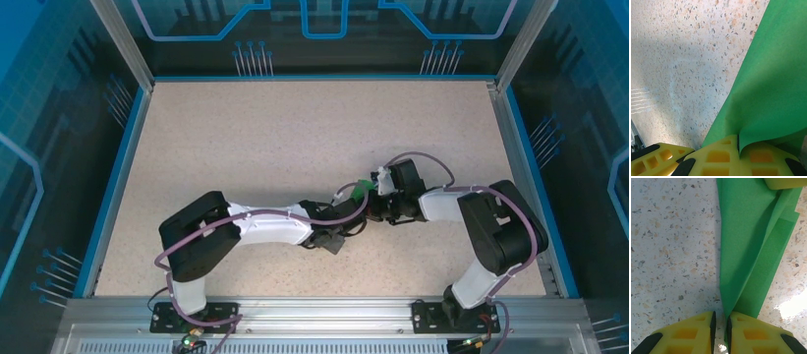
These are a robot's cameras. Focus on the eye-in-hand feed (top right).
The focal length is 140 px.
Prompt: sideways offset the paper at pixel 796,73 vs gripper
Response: 0.023 meters right

